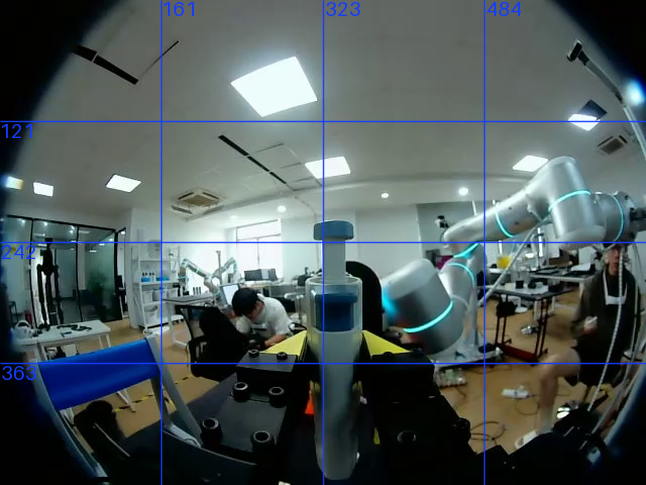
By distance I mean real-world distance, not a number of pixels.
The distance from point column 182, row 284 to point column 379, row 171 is 3.6 m.
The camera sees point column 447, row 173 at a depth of 3.4 m.
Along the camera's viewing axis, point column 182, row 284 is 2.5 m out.
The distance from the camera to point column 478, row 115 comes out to 1.6 m.
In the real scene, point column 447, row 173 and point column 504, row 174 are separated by 1.4 m, point to point.
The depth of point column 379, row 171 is 3.4 m.
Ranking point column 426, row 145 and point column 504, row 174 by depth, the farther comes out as point column 504, row 174.
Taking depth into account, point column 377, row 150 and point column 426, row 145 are 0.7 m apart.
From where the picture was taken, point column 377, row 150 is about 2.7 m away.
